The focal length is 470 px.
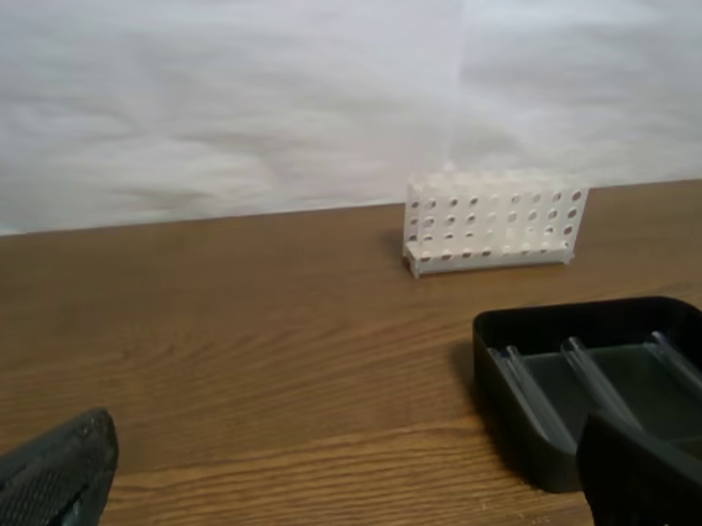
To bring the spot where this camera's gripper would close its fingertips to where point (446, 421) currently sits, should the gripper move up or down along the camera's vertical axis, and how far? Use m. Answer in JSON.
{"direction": "down", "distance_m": 0.073}

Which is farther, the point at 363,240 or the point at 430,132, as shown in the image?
the point at 430,132

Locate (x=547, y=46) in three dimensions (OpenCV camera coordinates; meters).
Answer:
(0.250, -0.276, 0.601)

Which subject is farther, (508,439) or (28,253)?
(28,253)

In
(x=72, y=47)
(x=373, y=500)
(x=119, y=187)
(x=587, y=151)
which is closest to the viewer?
(x=373, y=500)

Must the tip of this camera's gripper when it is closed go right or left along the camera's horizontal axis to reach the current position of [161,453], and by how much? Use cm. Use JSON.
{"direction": "left", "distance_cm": 12.0}

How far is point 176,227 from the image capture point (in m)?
0.60

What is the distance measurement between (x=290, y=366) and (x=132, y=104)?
371mm

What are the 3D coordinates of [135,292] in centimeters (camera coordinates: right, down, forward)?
(-21.3, 3.0, 46.4)

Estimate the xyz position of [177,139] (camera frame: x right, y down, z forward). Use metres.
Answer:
(-0.209, -0.149, 0.567)

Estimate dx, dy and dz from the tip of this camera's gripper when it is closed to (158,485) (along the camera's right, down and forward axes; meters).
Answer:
(-0.114, 0.097, 0.183)

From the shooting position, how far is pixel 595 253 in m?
0.54

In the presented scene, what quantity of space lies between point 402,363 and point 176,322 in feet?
0.67

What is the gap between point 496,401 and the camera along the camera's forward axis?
12.56 inches

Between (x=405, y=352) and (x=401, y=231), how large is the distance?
0.750ft

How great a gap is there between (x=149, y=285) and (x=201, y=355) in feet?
0.44

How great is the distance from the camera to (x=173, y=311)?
437mm

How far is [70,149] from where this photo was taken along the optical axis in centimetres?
54.8

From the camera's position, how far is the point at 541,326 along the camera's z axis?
0.37m

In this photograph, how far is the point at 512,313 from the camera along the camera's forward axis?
14.13 inches

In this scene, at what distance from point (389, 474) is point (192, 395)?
0.15 m

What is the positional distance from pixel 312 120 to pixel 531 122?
0.30 m

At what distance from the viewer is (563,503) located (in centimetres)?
27.2

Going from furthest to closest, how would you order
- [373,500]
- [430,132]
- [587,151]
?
[587,151] > [430,132] > [373,500]

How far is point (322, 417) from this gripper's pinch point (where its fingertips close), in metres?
0.24

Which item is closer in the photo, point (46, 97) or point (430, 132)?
point (46, 97)

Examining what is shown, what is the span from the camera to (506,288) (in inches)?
18.72
